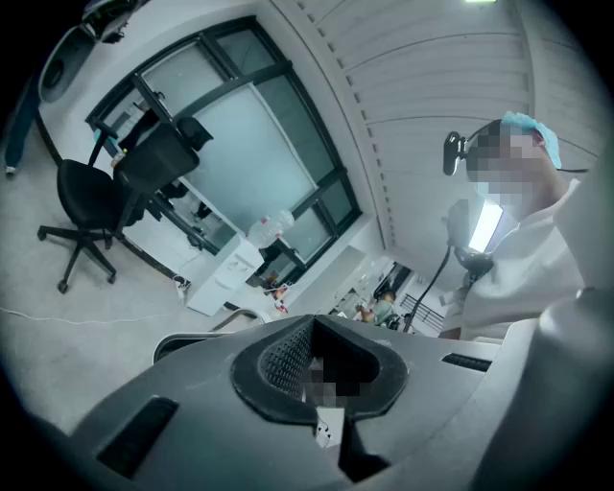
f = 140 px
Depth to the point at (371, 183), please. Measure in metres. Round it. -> 2.02
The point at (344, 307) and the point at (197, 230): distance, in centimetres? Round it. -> 237
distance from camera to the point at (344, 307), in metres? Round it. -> 2.24
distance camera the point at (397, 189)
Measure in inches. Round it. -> 75
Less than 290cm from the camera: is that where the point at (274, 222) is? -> Yes.
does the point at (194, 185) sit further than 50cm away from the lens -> Yes.
